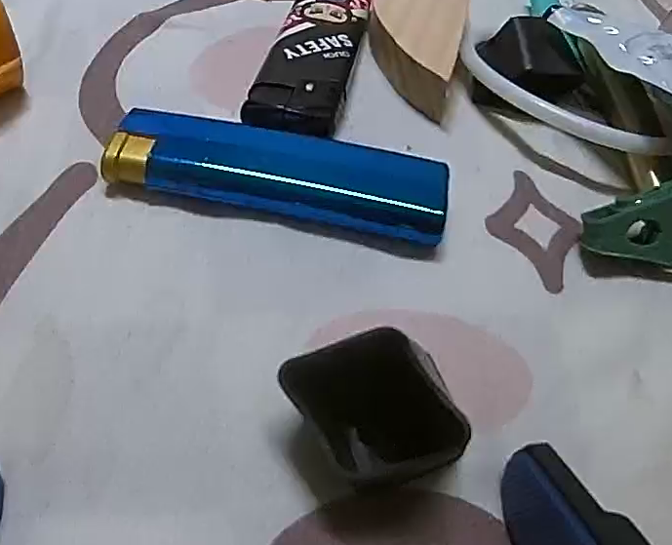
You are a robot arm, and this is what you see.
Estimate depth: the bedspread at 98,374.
about 4.4 inches
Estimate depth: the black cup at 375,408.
about 3.6 inches
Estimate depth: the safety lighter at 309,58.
about 6.4 inches
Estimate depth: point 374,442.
about 3.5 inches
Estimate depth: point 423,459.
about 3.5 inches
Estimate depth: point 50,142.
about 5.8 inches
